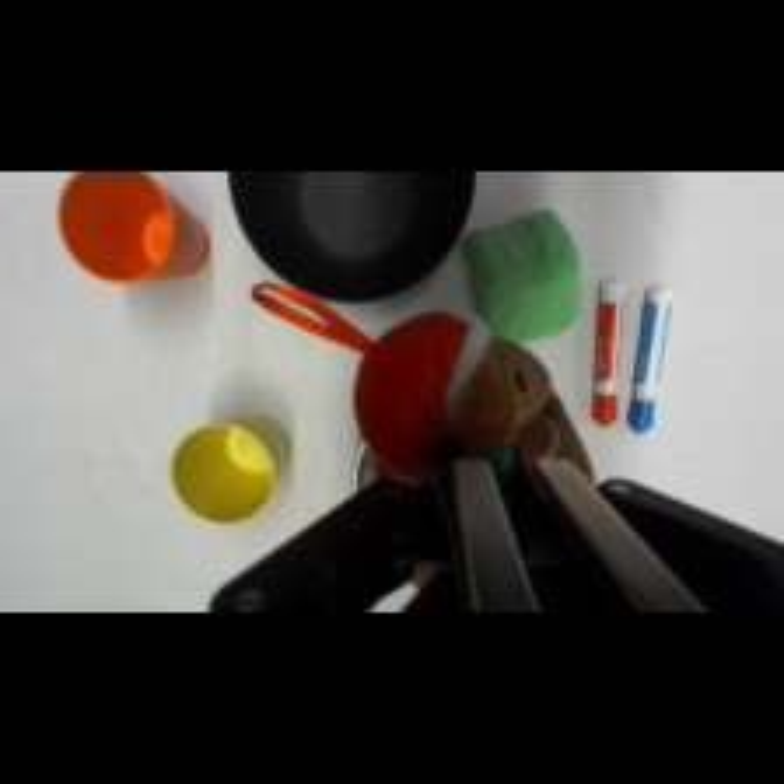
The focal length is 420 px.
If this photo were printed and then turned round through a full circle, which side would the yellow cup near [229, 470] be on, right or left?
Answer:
left
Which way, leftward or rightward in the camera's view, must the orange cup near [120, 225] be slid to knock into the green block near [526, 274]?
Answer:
rightward
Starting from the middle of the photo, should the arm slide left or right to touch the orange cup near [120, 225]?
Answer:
left
